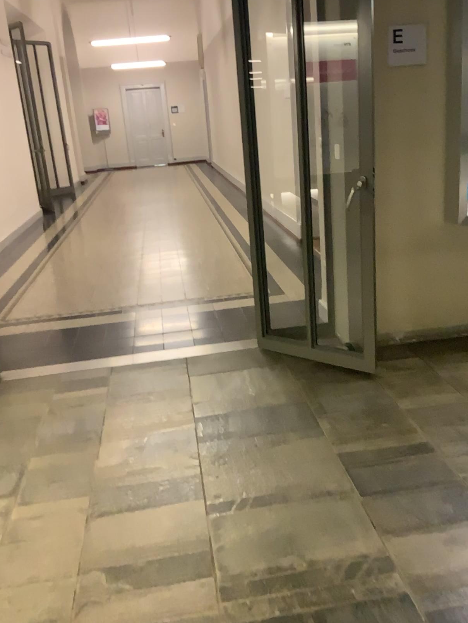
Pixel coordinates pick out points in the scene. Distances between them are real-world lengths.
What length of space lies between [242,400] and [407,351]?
45.1 inches

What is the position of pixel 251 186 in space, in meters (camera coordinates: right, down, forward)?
(0.10, -0.72, 3.54)

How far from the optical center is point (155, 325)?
4553 millimetres

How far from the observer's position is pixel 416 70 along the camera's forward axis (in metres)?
3.33

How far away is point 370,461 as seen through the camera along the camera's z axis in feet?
8.62

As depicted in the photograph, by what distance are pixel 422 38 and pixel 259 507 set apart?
256cm

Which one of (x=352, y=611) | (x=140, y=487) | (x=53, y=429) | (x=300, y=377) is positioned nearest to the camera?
(x=352, y=611)

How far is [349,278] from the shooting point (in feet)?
11.9

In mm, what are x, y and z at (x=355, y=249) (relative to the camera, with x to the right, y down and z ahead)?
(701, -357, 3552)

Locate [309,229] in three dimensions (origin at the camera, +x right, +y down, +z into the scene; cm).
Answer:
(42, -46, 342)

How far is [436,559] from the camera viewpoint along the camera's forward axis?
2.04 metres

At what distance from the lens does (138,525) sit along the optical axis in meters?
2.35

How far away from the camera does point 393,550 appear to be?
6.89 ft

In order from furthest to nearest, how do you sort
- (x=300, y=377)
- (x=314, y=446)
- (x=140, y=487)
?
(x=300, y=377) → (x=314, y=446) → (x=140, y=487)

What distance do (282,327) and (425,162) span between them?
4.45 feet

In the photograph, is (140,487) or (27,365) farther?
(27,365)

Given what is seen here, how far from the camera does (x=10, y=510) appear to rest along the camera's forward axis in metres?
2.52

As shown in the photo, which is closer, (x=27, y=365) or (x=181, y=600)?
(x=181, y=600)

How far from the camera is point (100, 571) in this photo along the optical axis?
6.97ft

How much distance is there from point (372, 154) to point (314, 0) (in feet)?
2.96

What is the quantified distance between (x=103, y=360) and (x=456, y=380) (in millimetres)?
2139

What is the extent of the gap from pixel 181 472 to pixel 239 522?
0.44 m
